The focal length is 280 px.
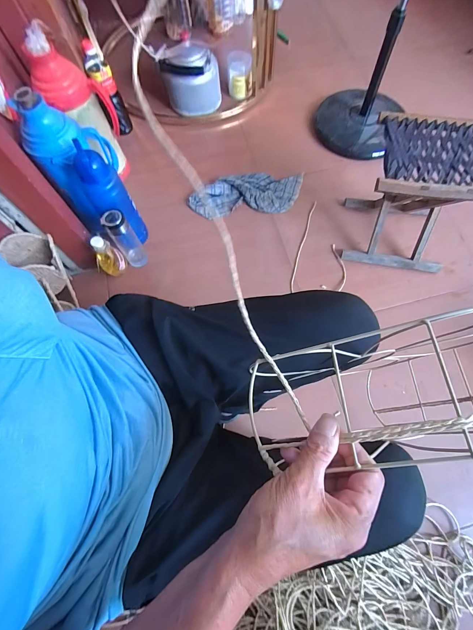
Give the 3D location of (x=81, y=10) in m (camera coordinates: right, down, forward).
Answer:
(-0.494, -0.981, 1.057)

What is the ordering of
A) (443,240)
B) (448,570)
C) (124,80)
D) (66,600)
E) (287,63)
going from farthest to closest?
(287,63) > (124,80) > (443,240) > (448,570) > (66,600)

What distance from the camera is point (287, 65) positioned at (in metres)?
1.322

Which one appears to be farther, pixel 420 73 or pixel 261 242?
pixel 420 73

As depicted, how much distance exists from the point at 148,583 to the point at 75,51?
53.80 inches

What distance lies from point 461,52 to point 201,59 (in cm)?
121.9

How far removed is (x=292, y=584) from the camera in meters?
0.545

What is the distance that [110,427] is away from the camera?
0.295 meters

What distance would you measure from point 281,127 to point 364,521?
55.50 inches

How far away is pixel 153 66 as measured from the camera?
1094mm

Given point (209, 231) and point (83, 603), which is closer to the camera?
point (83, 603)

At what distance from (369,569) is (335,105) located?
1.520 m

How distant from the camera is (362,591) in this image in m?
0.529

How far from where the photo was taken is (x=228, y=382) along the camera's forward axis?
368 mm

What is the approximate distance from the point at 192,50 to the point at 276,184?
0.504 meters

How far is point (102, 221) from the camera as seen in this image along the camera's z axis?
2.665ft

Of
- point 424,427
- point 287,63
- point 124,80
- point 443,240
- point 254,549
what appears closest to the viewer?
point 254,549

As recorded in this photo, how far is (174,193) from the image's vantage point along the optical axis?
3.600ft

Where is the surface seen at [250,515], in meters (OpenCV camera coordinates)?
(0.012, 0.154, 0.200)

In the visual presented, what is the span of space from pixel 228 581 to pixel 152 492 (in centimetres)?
15.0

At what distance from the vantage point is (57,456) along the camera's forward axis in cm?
24.4

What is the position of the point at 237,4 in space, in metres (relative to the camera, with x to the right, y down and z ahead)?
(0.022, -1.380, 1.410)
